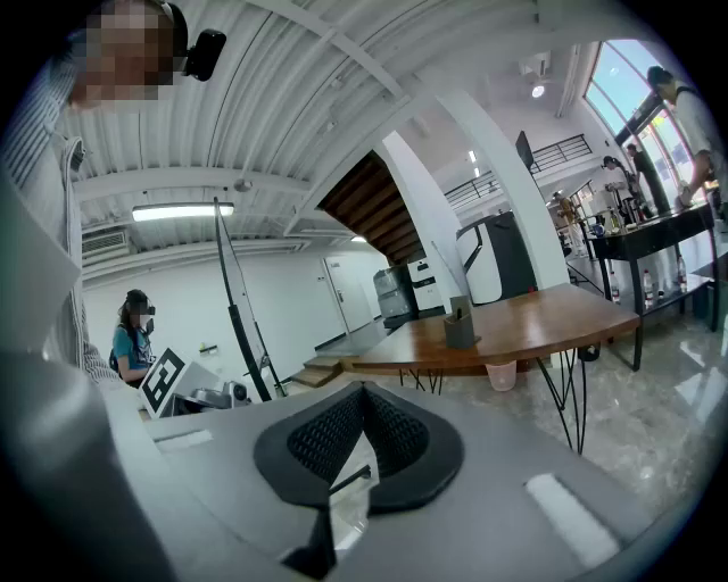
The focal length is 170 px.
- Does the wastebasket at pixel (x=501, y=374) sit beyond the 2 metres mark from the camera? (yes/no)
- no
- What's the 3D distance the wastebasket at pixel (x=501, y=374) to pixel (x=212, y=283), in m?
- approximately 4.04 metres
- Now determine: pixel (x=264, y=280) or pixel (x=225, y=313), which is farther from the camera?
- pixel (x=264, y=280)
